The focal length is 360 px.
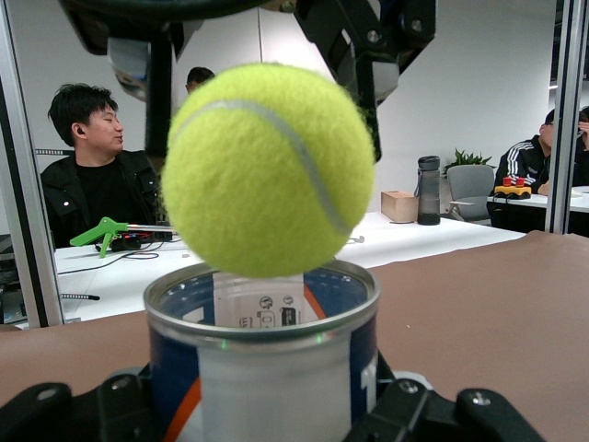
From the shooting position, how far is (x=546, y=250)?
33.70 inches

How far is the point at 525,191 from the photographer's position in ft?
5.819

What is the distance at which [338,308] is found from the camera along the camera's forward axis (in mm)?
132

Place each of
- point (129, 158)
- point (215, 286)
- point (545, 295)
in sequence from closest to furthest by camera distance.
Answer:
1. point (215, 286)
2. point (545, 295)
3. point (129, 158)

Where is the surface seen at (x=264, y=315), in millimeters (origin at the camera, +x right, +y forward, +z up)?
(-13, 140, -36)

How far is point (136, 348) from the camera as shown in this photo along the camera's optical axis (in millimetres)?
484

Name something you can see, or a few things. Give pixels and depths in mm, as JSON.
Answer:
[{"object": "ball", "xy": [268, 170], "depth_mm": 78}]

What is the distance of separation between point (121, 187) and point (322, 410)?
1500 mm

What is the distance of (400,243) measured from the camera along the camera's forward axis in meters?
1.022

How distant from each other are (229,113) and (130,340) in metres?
0.518

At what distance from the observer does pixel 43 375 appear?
0.428 metres

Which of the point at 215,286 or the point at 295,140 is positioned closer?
the point at 295,140

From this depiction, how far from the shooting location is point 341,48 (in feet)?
0.582

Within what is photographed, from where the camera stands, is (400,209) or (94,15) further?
(400,209)

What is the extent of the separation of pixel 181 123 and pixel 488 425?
109mm

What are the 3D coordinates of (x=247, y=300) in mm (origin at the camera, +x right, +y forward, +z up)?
(-20, 139, -30)

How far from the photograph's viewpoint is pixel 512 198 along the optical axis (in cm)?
178.5

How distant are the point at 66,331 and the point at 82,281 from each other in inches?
13.09
